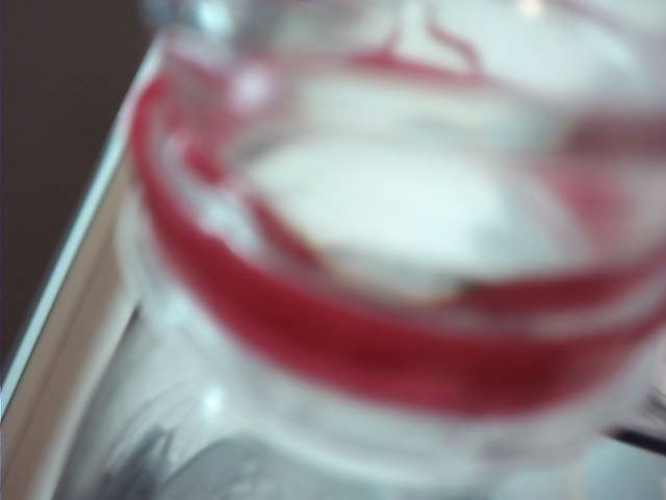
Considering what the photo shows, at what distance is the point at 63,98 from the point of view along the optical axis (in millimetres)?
397

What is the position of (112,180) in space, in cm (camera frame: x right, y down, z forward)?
(-21.7, -6.7, 45.0)

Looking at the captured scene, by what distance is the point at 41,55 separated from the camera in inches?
14.71

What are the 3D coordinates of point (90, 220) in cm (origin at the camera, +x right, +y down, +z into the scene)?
(-23.8, -2.9, 44.8)

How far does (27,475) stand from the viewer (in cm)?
37.6

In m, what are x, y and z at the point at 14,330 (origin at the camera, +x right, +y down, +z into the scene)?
(-0.283, 0.069, 0.410)

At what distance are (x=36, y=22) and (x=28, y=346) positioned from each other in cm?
27.7

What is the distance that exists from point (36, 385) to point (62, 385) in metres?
0.045

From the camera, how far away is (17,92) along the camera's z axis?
0.367 meters

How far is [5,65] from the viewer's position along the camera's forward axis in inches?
14.00

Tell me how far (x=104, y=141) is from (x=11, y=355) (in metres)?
0.207

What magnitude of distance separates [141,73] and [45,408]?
1.009 ft

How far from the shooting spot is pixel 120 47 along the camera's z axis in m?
0.425

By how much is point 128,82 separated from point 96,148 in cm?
6.8

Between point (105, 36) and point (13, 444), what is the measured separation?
0.360 metres

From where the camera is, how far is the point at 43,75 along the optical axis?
37.9 centimetres

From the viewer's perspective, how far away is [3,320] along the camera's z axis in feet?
1.309

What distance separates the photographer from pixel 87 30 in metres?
0.398
